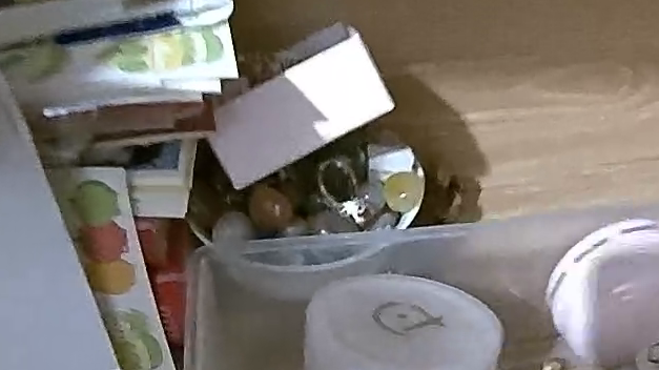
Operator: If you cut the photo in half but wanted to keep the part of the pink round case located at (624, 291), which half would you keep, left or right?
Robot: right
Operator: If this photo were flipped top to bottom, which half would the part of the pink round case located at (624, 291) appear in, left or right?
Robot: right
